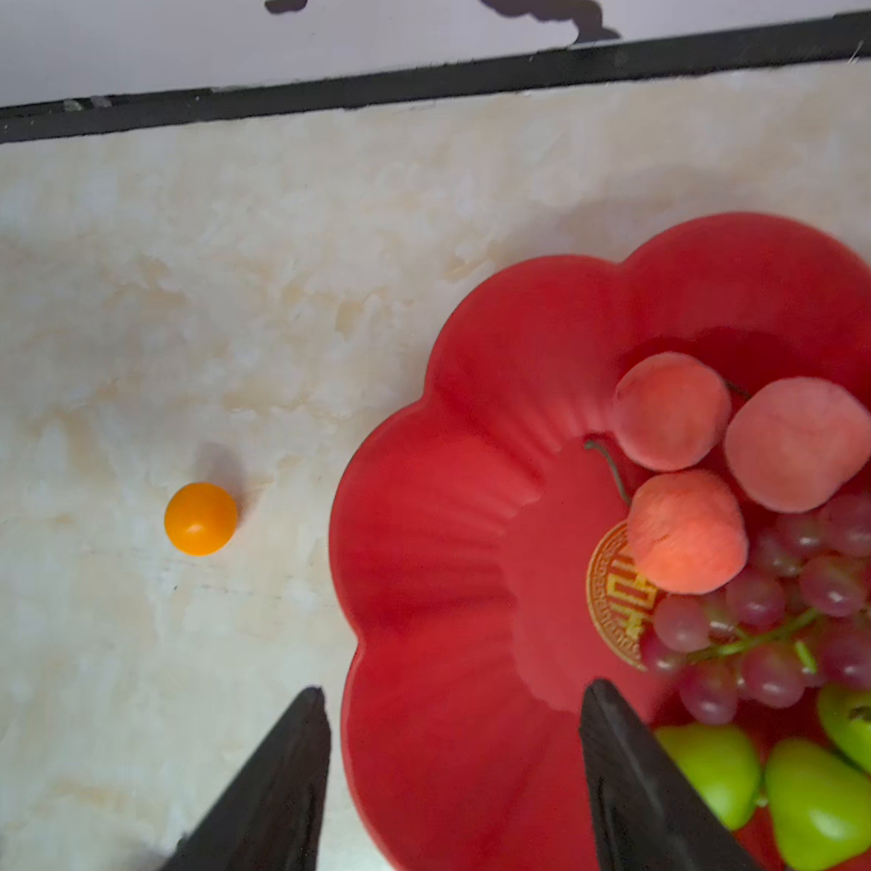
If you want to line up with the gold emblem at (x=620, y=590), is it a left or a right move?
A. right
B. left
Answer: A.
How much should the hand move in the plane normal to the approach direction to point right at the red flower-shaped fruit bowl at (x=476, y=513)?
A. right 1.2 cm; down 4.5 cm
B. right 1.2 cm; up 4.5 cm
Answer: A.
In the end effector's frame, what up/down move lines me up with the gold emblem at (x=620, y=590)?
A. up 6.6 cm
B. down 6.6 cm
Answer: B.
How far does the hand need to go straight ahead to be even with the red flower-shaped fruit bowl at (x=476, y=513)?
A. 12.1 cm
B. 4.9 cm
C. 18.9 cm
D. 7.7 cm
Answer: A.
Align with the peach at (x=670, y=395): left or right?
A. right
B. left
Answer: A.
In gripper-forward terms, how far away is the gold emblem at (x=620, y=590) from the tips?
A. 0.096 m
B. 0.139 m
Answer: A.
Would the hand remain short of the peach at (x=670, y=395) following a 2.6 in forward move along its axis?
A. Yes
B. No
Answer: A.
